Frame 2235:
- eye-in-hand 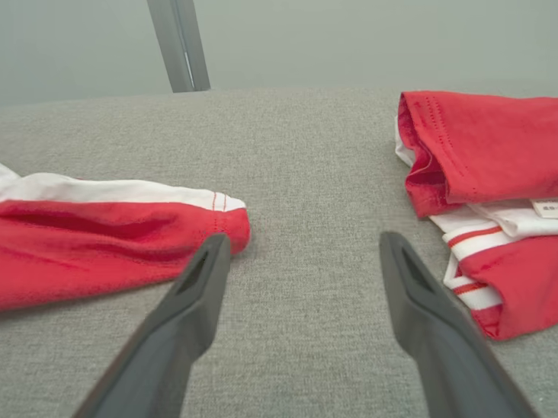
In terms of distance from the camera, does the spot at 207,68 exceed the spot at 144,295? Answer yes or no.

Yes

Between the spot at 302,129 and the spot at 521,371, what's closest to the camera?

The spot at 521,371

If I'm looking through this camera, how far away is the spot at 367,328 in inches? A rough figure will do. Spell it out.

Seven inches

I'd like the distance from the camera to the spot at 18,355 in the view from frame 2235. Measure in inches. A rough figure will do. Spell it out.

Seven inches

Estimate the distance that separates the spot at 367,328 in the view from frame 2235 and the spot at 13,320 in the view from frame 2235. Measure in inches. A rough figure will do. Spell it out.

Seven inches

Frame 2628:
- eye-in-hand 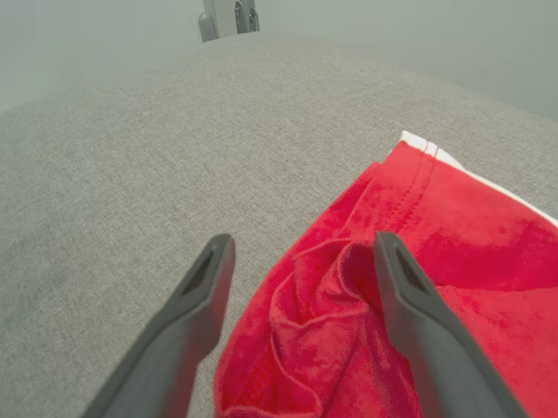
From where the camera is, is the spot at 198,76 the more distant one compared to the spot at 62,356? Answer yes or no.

Yes

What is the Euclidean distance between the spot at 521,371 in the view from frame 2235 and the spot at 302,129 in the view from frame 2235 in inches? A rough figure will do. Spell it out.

Nine inches

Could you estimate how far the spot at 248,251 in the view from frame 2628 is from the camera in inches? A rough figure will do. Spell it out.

Nine inches

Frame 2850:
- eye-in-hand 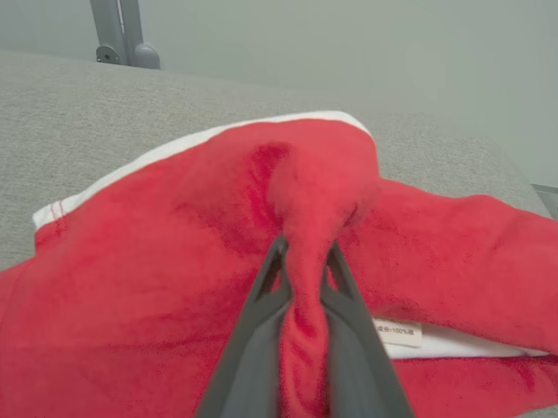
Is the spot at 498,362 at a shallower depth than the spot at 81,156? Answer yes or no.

Yes

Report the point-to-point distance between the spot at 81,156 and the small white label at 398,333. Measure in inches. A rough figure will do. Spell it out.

Nine inches

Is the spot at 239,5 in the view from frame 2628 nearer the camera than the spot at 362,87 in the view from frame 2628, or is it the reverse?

The spot at 362,87 in the view from frame 2628

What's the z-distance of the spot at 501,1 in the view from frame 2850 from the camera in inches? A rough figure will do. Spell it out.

Twenty-three inches

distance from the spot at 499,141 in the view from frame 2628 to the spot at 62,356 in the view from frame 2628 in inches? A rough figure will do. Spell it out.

Thirteen inches

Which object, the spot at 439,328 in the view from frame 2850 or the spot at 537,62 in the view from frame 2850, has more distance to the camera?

The spot at 537,62 in the view from frame 2850

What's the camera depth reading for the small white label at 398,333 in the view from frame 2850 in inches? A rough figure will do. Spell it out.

Seven inches

